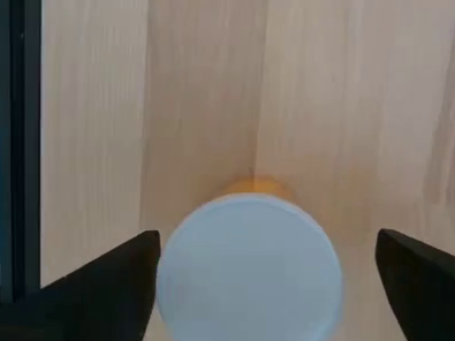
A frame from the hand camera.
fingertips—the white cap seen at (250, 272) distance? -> 0.022 m
